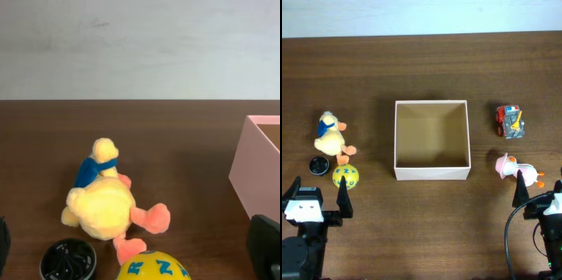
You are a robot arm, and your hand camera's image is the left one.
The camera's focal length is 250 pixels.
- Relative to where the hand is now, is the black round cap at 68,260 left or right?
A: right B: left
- B
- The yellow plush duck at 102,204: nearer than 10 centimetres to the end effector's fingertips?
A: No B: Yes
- A
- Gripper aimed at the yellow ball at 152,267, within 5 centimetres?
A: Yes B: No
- B
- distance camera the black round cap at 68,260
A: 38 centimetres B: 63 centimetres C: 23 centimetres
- C
